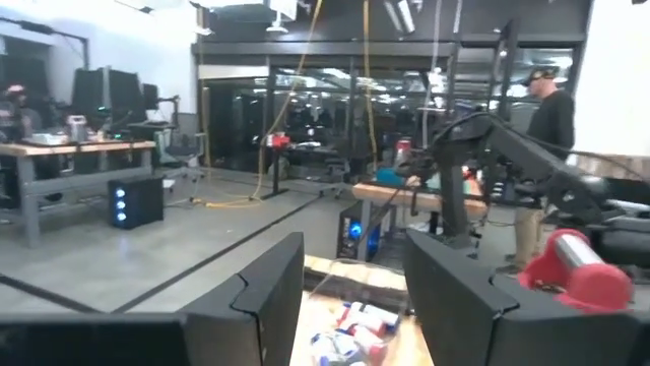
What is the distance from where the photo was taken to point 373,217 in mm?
2380

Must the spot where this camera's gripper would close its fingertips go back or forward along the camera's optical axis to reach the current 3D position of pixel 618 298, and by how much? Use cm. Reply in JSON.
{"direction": "forward", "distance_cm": 13.9}

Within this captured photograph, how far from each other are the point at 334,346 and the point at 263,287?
53.9 cm

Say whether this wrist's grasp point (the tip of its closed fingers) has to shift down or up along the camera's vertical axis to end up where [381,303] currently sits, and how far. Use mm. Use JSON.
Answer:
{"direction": "down", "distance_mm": 243}

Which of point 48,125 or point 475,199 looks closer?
point 475,199

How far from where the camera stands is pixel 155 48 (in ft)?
15.240

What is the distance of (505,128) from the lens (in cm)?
57.4

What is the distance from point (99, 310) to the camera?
6.575 ft

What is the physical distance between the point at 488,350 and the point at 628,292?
0.284 metres

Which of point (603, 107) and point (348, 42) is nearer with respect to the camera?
point (603, 107)

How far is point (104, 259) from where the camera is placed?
266.1 centimetres

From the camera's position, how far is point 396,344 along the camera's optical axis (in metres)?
0.617

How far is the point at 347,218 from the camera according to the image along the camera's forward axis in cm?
280.6

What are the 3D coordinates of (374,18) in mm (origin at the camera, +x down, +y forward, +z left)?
(-2378, 4656, -671)

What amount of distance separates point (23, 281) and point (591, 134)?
5753 millimetres

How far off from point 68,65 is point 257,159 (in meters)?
2.708

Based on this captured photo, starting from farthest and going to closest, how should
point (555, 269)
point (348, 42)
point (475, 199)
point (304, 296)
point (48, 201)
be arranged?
point (348, 42) → point (48, 201) → point (475, 199) → point (304, 296) → point (555, 269)

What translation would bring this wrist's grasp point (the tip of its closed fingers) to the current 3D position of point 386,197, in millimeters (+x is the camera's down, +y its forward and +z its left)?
(54, 1960, -362)

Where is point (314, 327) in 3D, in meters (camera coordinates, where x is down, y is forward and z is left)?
(0.283, 0.654, 0.026)

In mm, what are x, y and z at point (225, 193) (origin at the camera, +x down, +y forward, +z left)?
(118, 5093, 1567)

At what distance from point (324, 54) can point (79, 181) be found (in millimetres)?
3552

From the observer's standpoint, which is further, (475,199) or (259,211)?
(259,211)

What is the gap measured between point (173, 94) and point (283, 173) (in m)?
2.110

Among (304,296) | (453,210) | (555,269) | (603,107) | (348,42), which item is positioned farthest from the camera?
(348,42)

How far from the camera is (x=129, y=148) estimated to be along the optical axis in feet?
11.462

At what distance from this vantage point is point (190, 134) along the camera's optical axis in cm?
523.5

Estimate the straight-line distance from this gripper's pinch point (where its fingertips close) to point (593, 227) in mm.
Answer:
502
